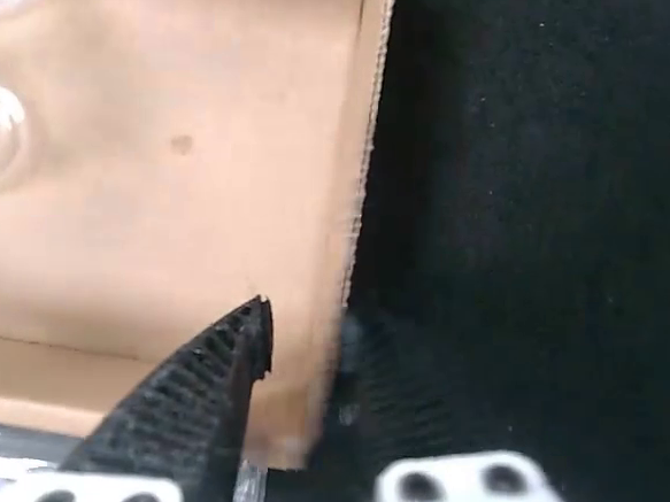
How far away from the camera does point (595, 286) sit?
15.6 centimetres

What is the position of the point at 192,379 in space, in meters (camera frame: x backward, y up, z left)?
(-0.105, -0.026, 0.029)

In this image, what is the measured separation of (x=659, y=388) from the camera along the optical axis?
15.3 cm

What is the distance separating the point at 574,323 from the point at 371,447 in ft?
0.306

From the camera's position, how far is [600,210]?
0.516 feet

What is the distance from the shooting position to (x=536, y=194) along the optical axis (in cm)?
15.7

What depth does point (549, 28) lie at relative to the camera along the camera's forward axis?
162 millimetres

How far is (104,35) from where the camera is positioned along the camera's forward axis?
159mm

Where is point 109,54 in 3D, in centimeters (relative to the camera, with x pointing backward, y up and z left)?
(-15.8, 6.1, 6.9)

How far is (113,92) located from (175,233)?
4.9 centimetres

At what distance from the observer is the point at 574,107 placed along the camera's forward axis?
0.524 feet

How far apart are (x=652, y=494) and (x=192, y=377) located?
0.135 metres

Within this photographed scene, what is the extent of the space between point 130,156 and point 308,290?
0.066 m

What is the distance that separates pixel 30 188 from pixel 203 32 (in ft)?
0.230

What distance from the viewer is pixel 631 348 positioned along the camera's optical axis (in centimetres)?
15.4

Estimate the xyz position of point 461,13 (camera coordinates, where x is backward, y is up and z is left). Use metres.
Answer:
(-0.161, 0.073, -0.039)

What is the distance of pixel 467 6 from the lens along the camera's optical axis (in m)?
0.162

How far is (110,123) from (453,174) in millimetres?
106
